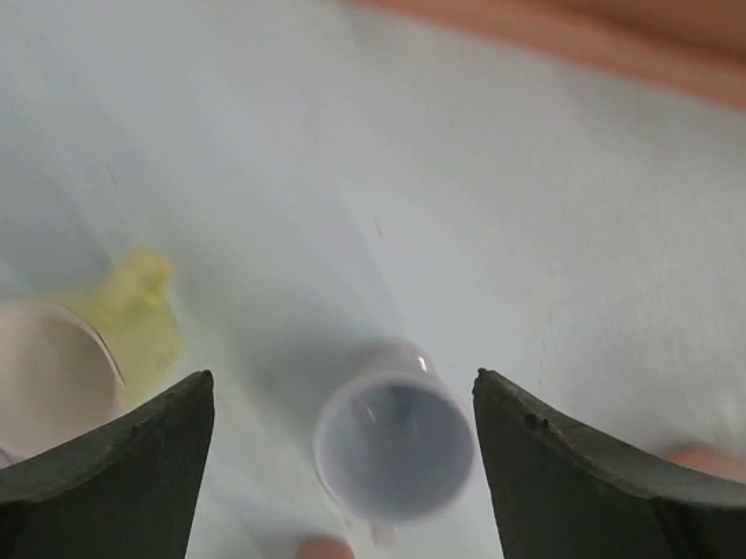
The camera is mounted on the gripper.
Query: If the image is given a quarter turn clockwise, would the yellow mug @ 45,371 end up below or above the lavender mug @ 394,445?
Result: Above.
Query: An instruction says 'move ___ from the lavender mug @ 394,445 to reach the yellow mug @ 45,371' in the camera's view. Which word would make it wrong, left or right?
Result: Right.
